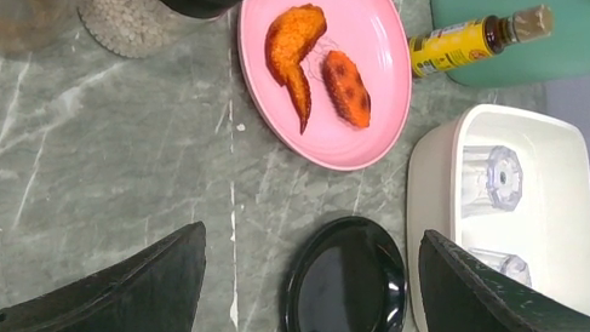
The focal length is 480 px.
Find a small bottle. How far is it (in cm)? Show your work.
Location: (465, 41)
Edge pixels: (411, 60), (553, 19)
Size in the image = √((553 - 411)² + (60 - 19)²) = 148 px
Actual size ≈ 13.7 cm
Depth = focal length × actual size / size in the image = 480 × 13.7 / 148 = 44.4 cm
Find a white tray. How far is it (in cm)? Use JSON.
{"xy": [429, 188], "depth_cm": 46.0}
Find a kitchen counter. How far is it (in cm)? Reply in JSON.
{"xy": [90, 165], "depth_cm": 29.1}
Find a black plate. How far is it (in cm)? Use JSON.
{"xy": [347, 304], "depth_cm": 42.5}
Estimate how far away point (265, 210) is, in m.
0.38
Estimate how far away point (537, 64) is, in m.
0.50
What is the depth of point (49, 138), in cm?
27.6
